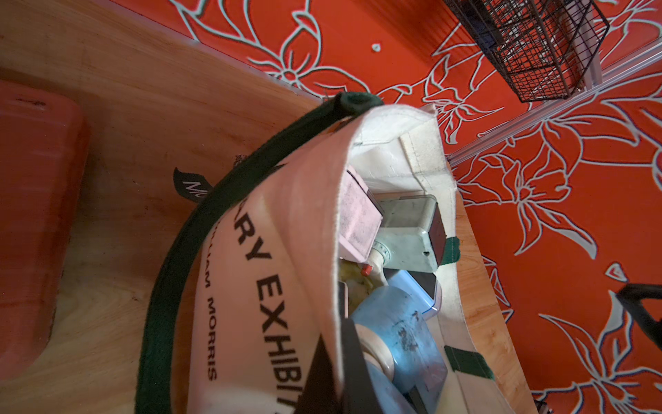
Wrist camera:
Measured from the camera, the spot at pixel (88, 205) is 21 cm away.
Between the spot at pixel (479, 185) and the spot at pixel (521, 256), the object deeper in the scene is the spot at pixel (479, 185).
In this image, the depth of the spot at pixel (105, 94) is roughly 25 cm.
From where the picture was taken, the spot at pixel (82, 65) is about 25 cm away.
The estimated depth of the spot at pixel (578, 309) from the camera is 59 cm.
The camera sees the spot at pixel (453, 259) at a depth of 26 cm.
